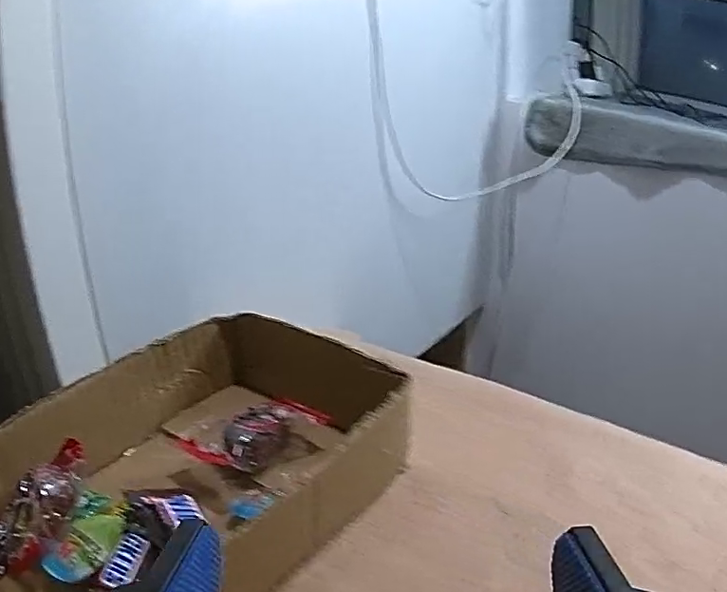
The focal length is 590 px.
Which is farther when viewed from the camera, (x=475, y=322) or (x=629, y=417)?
(x=475, y=322)

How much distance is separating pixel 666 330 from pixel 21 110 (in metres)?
0.762

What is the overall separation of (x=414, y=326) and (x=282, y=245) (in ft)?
0.913

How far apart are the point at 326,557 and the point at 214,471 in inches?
3.86

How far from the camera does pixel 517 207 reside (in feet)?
2.650

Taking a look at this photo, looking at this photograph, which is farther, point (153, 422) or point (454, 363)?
point (454, 363)

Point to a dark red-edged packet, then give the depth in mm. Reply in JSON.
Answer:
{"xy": [260, 437], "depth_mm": 332}

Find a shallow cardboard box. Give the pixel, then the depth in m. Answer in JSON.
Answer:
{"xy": [369, 456], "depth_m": 0.306}

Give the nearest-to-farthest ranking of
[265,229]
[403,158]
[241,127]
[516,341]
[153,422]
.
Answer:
1. [153,422]
2. [241,127]
3. [265,229]
4. [403,158]
5. [516,341]

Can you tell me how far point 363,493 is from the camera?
31.4cm

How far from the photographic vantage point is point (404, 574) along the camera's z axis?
0.900ft

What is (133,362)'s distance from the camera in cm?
36.5

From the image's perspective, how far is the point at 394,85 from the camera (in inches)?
22.33

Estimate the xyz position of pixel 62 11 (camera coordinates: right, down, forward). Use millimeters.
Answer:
(-172, -170, 278)

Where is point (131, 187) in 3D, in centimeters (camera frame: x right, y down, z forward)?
(-14.9, -7.4, 35.6)

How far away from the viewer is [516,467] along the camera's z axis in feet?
1.149

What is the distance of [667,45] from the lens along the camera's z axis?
1226 millimetres

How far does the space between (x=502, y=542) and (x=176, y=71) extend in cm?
35.7

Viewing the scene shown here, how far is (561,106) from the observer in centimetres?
72.1
